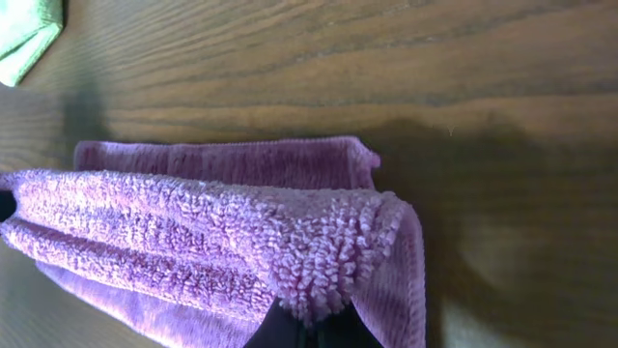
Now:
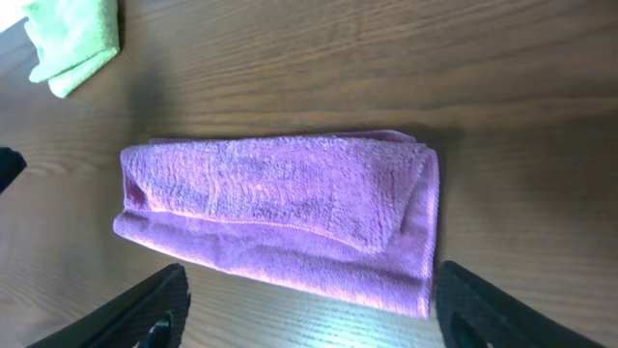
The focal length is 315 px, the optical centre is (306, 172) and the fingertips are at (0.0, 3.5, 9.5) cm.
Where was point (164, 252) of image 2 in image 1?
[85, 301]
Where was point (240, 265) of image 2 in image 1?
[158, 334]
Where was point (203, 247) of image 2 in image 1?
[119, 303]
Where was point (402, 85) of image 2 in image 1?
[398, 62]
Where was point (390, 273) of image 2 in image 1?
out of view
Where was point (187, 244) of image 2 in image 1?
[104, 296]
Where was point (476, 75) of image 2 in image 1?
[532, 41]
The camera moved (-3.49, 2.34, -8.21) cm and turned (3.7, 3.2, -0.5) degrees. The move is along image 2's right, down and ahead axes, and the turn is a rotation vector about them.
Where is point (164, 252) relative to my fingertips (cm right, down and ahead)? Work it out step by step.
In image 1: (85, 301)
Lens distortion: small
Corrected for the turn = (85, 301) rotated by (-3.7, -3.2, 0.5) degrees = (49, 330)
Disparity in x = 49 − 164 = -115 px
Pixels from centre = 49 − 306 = -257 px
Depth = (focal length × move right − pixels from centre × move ahead) ÷ disparity = (315 × (-3.49) − (-257) × (-8.21)) ÷ (-115) = (-1099.35 − 2109.97) ÷ (-115) = -3209.32 ÷ (-115) = 27.9 cm
Right of the camera ≈ -12.7 cm
Down from the camera ≈ 7.2 cm
From the fingertips = (right, down, depth) − fingertips = (-12.7, 7.2, 27.9) − (0.0, 3.5, 9.5) = (-12.7, 3.7, 18.4) cm
Between the fingers? no
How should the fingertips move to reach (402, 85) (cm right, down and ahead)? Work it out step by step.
In image 1: (398, 62)
Lens distortion: small
Corrected for the turn = (398, 62) rotated by (-3.7, -3.2, 0.5) degrees = (378, 86)
Disparity in x = 378 − 402 = -24 px
Pixels from centre = 378 − 306 = 72 px
Depth = (focal length × move right − pixels from centre × move ahead) ÷ disparity = (315 × (-3.49) − 72 × (-8.21)) ÷ (-24) = (-1099.35 − (-591.12)) ÷ (-24) = -508.23 ÷ (-24) = 21.2 cm
Right of the camera = (x − centre x) × depth ÷ focal length = (402 − 306) × 21.2 ÷ 315 = 6.5 cm
Down from the camera = (y − centre y) × depth ÷ focal length = (85 − 172) × 21.2 ÷ 315 = -5.9 cm
From the fingertips = (right, down, depth) − fingertips = (6.5, -5.9, 21.2) − (0.0, 3.5, 9.5) = (6.5, -9.4, 11.7) cm
Between the fingers? no
